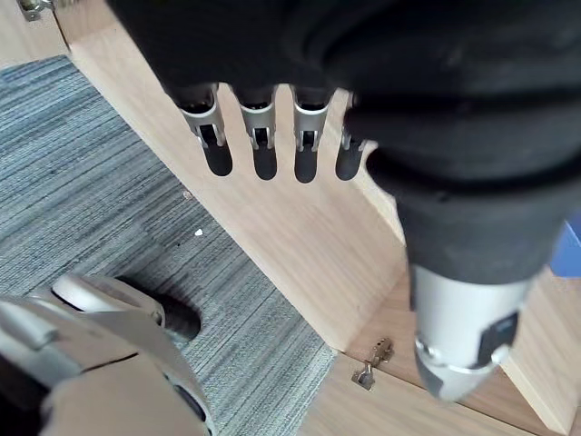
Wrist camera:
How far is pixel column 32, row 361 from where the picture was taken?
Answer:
0.138 m
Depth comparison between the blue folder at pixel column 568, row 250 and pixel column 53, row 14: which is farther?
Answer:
pixel column 53, row 14
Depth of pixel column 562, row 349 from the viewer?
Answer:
0.276 m
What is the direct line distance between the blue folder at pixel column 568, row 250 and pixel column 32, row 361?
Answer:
0.415 m
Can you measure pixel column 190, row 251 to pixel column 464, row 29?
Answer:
0.607 m
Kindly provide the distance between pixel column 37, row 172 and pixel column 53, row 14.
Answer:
0.264 m
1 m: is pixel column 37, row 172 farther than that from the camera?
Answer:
nope
